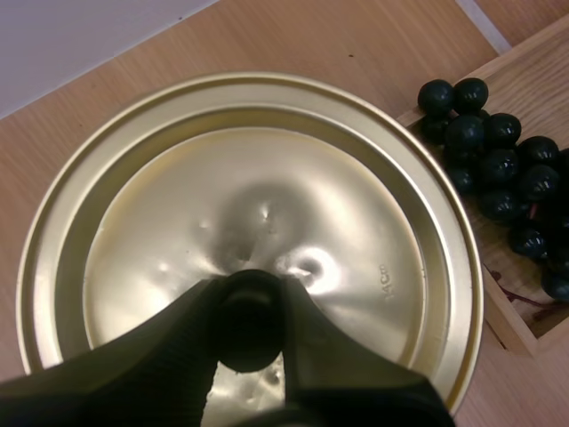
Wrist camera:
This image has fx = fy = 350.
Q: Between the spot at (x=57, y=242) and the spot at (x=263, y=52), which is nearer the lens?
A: spot at (x=57, y=242)
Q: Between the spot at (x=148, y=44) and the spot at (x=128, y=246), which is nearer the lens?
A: spot at (x=128, y=246)
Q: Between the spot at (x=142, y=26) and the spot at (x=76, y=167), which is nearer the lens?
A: spot at (x=76, y=167)
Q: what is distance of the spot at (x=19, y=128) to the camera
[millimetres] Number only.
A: 231
